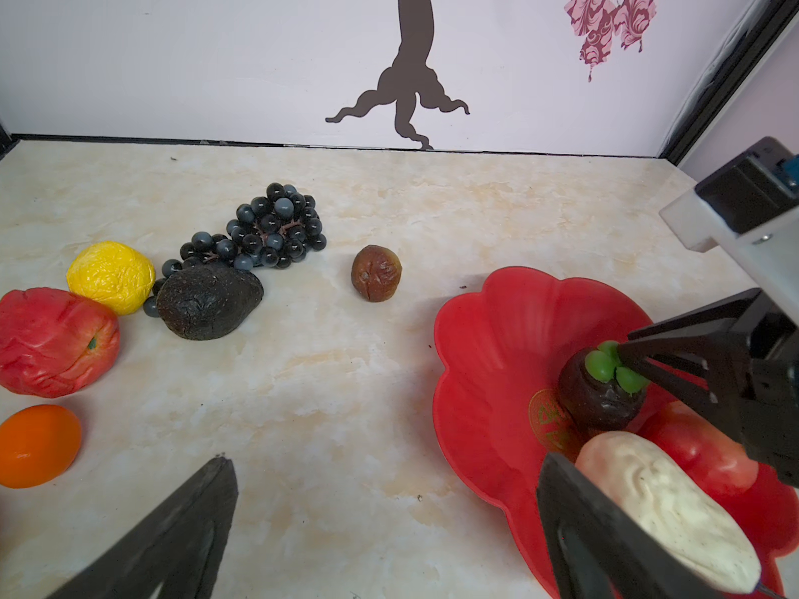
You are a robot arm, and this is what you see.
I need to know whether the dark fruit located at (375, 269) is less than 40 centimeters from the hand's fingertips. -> yes
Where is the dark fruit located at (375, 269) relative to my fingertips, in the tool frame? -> left by 0.5 centimeters, then down by 4.0 centimeters, then forward by 22.7 centimeters
